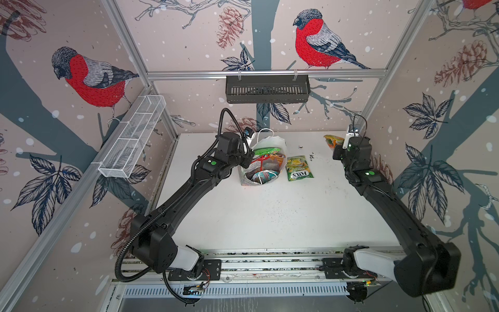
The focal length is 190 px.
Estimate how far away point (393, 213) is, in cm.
46.7
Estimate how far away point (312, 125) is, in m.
1.239
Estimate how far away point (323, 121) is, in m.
1.217
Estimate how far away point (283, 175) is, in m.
1.023
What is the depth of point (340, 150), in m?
0.709
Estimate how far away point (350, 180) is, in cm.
58.4
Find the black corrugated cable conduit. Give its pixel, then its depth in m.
(216, 139), 0.600 m
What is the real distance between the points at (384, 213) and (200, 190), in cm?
53.1
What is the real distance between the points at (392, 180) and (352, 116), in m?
0.439
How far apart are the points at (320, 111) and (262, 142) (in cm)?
52.0
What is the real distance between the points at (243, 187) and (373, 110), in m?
0.867
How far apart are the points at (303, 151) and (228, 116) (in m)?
0.650
